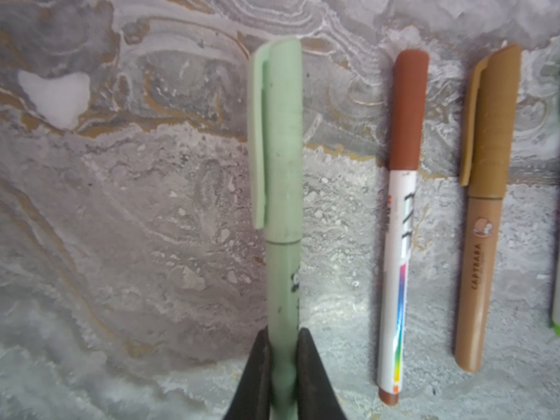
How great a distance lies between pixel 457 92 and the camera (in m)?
0.102

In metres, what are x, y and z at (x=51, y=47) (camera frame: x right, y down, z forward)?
(-0.076, -0.051, 0.080)

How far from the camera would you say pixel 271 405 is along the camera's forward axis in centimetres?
8.1

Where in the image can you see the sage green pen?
(281, 182)

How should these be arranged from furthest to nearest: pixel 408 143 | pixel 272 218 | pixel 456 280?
pixel 456 280, pixel 408 143, pixel 272 218

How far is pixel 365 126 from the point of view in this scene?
0.098 metres

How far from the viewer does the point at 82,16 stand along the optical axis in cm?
8.0

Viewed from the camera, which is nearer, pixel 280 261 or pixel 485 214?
pixel 280 261

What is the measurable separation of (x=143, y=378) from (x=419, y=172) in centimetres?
14.4

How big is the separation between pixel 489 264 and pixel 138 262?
0.149m

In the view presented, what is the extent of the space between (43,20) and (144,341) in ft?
0.367

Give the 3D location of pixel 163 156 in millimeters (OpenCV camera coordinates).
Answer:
(-43, -19, 89)

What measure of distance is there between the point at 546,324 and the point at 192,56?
215 millimetres

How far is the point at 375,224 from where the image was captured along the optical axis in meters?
0.105

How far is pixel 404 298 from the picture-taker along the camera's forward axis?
10.0 cm

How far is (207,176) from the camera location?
0.303 ft

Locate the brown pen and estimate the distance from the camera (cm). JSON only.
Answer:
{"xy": [482, 218], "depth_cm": 10.1}

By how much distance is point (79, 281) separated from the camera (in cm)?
9.1

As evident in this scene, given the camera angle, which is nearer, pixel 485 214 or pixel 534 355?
pixel 485 214
